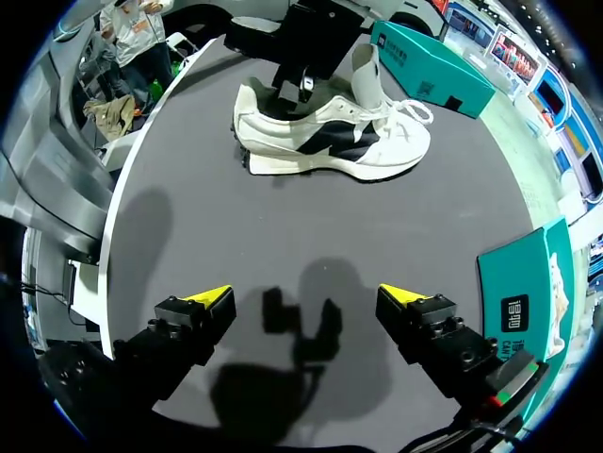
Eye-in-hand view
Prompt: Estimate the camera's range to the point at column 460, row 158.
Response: 13 in.

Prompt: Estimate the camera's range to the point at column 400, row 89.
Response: 16 in.

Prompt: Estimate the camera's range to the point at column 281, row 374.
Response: 7 in.

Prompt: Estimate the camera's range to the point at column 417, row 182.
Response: 11 in.

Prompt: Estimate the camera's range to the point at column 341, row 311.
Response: 8 in.

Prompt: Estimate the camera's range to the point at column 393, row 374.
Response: 7 in.

